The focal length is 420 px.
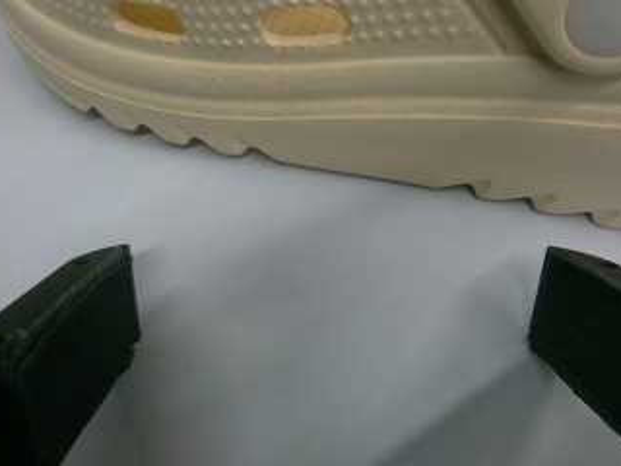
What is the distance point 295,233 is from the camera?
12.5 cm

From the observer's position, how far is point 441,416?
0.11 meters

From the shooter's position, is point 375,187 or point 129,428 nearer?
point 129,428

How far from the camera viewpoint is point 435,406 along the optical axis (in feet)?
0.35

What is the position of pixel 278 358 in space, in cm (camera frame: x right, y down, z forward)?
(-0.8, 3.3, 11.0)

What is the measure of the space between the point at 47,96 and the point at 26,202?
4.4 centimetres

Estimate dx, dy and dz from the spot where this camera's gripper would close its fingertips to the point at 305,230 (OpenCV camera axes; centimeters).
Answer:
(-0.7, -0.8, 1.2)

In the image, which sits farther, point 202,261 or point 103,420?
point 202,261

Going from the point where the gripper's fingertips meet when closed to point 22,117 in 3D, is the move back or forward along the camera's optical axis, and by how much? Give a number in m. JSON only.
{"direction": "forward", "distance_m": 0.029}

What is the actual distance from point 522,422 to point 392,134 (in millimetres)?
80

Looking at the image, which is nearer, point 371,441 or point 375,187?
point 371,441

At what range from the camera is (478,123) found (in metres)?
0.10

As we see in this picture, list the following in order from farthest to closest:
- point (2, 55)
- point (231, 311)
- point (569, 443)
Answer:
point (2, 55) → point (231, 311) → point (569, 443)

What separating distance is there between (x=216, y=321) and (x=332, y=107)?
65 millimetres

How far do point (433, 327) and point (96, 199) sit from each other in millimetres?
108

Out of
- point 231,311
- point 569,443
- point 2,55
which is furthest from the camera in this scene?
point 2,55

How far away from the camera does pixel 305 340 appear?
0.369ft

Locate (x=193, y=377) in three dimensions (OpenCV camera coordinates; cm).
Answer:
(-3.0, 3.7, 10.8)

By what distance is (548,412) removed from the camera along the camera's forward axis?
97 mm

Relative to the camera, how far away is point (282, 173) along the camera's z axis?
13.4 cm

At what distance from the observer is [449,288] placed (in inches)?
4.70

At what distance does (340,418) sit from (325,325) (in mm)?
23

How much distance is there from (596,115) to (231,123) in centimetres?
9.1

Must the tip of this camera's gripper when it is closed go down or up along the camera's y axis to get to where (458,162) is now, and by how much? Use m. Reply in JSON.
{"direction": "up", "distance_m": 0.027}

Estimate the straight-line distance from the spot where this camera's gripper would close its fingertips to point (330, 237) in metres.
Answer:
0.01

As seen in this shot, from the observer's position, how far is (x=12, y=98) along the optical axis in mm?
146

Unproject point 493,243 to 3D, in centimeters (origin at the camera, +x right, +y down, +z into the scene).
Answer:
(5.4, 0.3, 12.6)
